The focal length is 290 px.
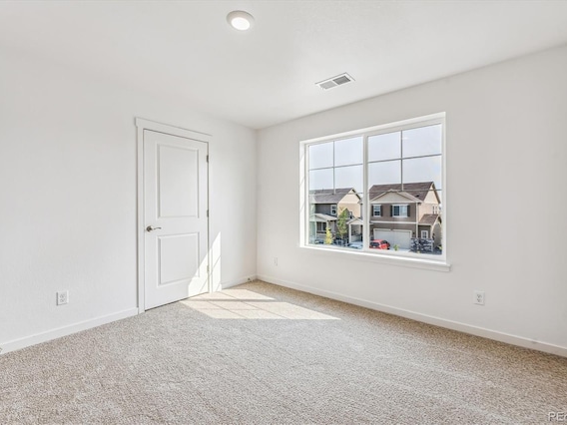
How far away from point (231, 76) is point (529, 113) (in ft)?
8.62

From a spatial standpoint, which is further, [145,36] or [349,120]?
[349,120]

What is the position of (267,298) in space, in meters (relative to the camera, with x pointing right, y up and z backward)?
(-0.20, -1.11, -3.68)

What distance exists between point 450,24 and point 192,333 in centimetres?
328

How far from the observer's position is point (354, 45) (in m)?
2.23

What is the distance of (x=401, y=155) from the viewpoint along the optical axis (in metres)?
3.18

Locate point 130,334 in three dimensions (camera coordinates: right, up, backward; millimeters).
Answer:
(-1414, -1134, -2701)

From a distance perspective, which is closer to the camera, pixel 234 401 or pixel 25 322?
pixel 234 401

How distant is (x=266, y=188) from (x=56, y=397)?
329 centimetres

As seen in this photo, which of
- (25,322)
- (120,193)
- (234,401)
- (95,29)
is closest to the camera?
(234,401)

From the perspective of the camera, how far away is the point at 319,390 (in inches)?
72.6

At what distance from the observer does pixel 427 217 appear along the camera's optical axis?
2991 millimetres

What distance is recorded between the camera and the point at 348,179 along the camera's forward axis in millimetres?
3687

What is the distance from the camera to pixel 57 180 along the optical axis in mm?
2668

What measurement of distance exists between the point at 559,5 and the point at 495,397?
8.22ft

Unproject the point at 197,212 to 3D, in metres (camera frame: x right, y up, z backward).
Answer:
(-1.14, 0.01, -3.84)

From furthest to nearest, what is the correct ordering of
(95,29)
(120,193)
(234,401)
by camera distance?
(120,193) → (95,29) → (234,401)

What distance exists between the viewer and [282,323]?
291 cm

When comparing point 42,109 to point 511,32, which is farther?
point 42,109

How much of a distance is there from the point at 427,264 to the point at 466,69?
6.15ft

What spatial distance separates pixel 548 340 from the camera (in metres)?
2.21

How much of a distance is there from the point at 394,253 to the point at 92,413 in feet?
9.52

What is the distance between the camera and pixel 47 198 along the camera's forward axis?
261 cm
